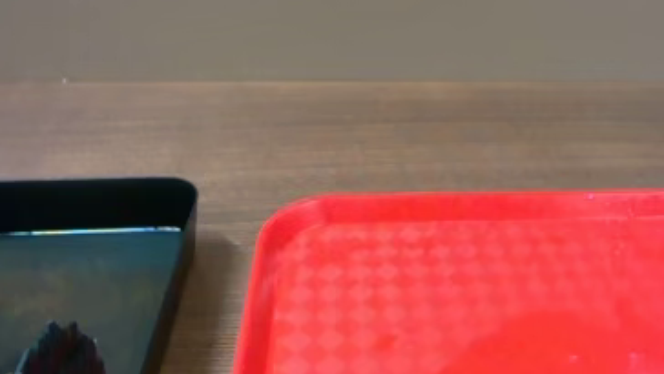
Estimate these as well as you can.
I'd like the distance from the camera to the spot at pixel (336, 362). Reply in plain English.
I'd estimate 307 millimetres.

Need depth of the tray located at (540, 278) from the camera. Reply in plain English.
Its depth is about 350 millimetres.

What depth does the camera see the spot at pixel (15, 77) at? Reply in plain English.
It's about 614 millimetres away.

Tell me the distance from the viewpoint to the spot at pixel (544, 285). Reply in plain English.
The depth is 346 millimetres.

